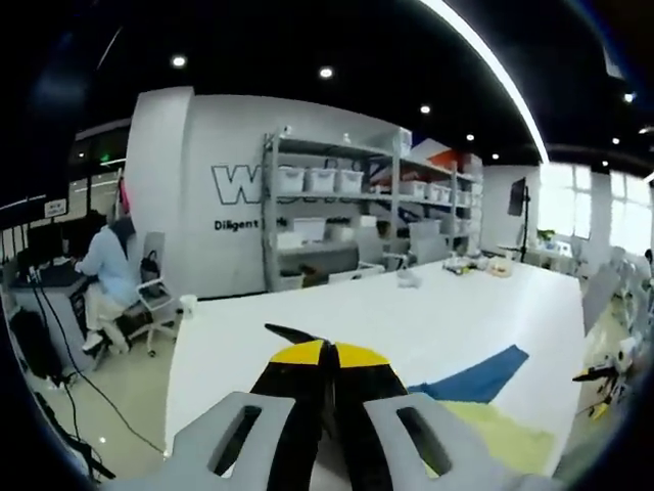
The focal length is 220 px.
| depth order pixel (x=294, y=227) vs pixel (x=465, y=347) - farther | Pixel (x=294, y=227). |
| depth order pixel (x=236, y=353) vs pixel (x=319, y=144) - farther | Pixel (x=319, y=144). |
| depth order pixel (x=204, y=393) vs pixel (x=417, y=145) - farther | Pixel (x=417, y=145). |
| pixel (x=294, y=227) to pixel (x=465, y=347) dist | 199.1 cm. |
